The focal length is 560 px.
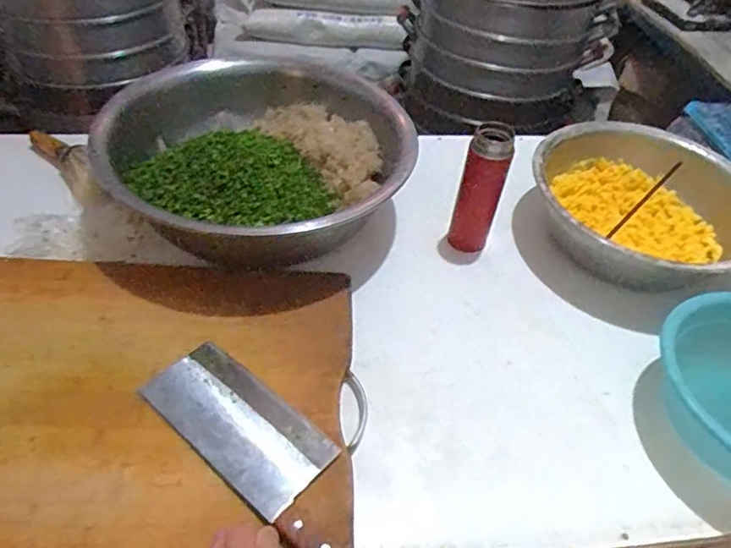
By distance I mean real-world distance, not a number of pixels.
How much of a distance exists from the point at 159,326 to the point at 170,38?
1.276 meters

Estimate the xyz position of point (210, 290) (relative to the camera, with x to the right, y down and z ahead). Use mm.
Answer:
(-229, 24, 830)

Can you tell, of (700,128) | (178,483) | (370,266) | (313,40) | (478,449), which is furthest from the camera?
(313,40)

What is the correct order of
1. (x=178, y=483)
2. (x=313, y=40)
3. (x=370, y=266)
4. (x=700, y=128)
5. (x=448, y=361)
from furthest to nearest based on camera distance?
(x=313, y=40)
(x=700, y=128)
(x=370, y=266)
(x=448, y=361)
(x=178, y=483)

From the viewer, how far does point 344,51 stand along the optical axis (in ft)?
7.329

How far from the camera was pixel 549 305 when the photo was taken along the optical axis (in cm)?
85.9

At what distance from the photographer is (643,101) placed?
230.3 centimetres

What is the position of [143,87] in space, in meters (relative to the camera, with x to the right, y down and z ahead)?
(-0.373, -0.313, 0.946)

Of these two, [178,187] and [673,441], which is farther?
[178,187]

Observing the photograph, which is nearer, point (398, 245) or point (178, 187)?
point (178, 187)

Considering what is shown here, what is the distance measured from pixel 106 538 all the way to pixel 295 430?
0.212 meters

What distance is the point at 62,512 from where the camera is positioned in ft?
1.848

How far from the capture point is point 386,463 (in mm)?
647

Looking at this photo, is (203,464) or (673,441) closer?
(203,464)

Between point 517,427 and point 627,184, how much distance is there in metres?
0.545

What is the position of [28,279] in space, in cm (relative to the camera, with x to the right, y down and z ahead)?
(-47.2, 0.8, 78.8)

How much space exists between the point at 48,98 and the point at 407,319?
1.668 meters

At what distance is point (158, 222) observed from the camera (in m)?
0.738

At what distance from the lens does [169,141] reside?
40.49 inches

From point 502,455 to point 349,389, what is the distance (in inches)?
7.78

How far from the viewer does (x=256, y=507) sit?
579mm

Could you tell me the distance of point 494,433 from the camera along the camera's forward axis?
686 millimetres

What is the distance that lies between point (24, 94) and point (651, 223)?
1.959m
